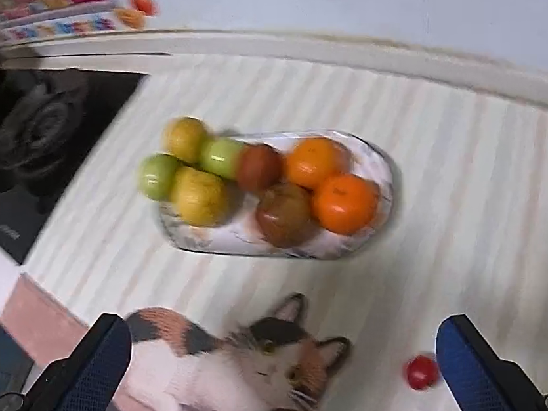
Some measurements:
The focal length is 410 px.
If the photo is rotated 180 degrees, on which side of the green apple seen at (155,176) does the brownish fruit seen at (283,212) appear, left or right?

Left.

If the arm slides the green apple to the left in the image, does that move it toward or away from the brownish fruit seen at (283,212)?

Away from.

